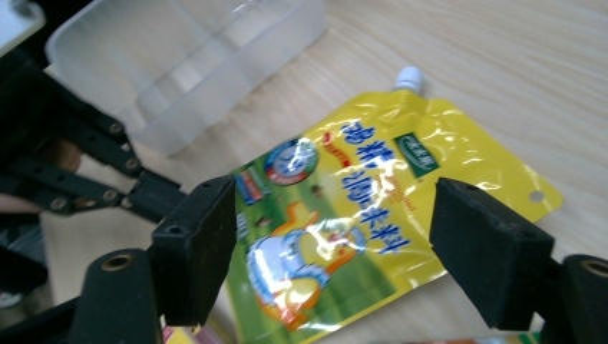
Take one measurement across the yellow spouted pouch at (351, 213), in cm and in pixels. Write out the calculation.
Actual size ~ 19.9 cm
Edges: (228, 285), (487, 134)
Size in the image = sqrt((487 - 228)**2 + (285 - 134)**2) = 300 px
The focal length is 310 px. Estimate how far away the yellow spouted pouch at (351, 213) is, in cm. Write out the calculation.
Depth = focal length * actual size / size in the image = 310 * 19.9 / 300 = 20.6 cm
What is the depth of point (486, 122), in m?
0.221
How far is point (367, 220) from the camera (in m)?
0.198
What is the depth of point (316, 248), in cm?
19.5
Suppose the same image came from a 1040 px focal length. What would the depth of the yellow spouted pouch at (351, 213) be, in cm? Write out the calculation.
Depth = focal length * actual size / size in the image = 1040 * 19.9 / 300 = 69.0 cm
